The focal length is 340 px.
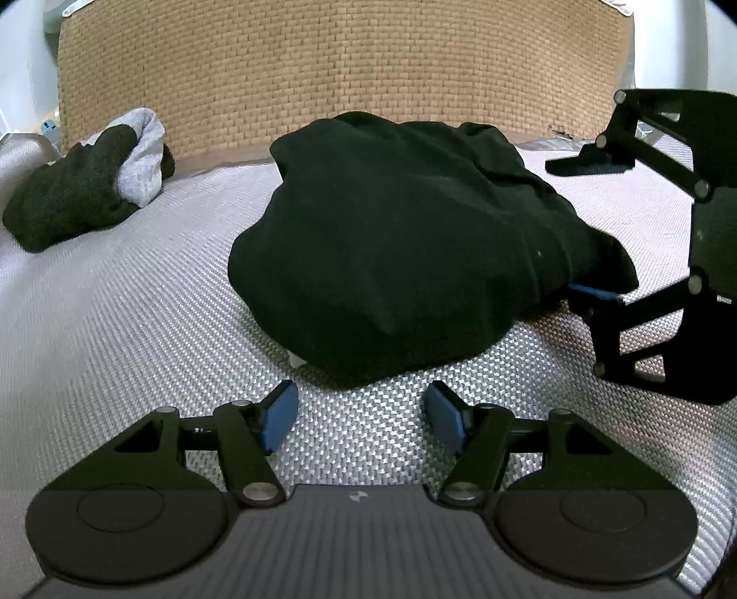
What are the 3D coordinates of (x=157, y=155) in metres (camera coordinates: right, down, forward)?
(-0.306, -0.224, 0.402)

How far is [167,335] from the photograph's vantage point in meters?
0.185

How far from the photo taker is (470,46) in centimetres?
40.0

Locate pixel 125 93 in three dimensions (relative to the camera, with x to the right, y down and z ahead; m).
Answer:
(-0.390, -0.350, 0.372)

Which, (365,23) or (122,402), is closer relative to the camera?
(122,402)

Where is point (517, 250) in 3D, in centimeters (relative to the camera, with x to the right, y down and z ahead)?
(7.5, -2.7, 15.2)

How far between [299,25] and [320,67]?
0.269ft

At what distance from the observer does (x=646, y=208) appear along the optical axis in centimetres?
30.0

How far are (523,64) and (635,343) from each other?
506 mm

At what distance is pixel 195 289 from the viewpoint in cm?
21.9

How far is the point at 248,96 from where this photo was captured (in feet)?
1.395

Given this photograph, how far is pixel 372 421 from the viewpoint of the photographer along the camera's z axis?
0.466 ft

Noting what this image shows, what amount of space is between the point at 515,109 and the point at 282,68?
1.260ft

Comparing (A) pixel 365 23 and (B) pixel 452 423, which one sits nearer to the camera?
(B) pixel 452 423

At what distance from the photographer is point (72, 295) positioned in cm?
22.5

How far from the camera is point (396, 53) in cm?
40.8

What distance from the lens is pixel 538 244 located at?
156mm

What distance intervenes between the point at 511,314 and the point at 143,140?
0.513 metres

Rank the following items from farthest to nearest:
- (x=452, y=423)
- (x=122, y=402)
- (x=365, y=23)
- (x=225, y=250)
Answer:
(x=365, y=23), (x=225, y=250), (x=122, y=402), (x=452, y=423)

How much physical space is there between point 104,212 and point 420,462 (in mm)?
459

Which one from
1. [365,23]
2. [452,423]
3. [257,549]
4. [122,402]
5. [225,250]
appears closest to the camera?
[257,549]

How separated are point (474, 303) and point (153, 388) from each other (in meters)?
0.173

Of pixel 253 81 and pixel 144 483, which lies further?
pixel 253 81
